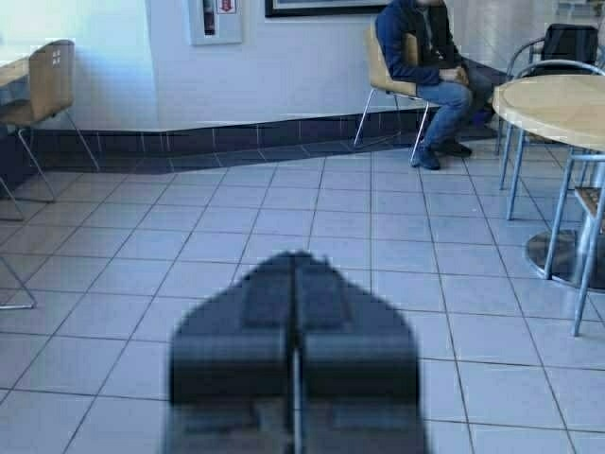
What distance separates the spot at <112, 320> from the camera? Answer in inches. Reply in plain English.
The spot at <112, 320> sits 84.5in from the camera.

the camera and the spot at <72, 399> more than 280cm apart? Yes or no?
No.

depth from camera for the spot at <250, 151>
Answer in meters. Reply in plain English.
The camera sees the spot at <250, 151> at a depth of 3.483m.

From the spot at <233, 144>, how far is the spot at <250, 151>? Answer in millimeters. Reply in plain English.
The straight-line distance between the spot at <233, 144> and the spot at <250, 151> is 97mm.

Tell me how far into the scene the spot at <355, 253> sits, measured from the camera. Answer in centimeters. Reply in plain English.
In camera coordinates, the spot at <355, 253> has a depth of 251.6cm.

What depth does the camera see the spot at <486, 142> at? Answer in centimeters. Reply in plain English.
The spot at <486, 142> is at a depth of 362.1cm.

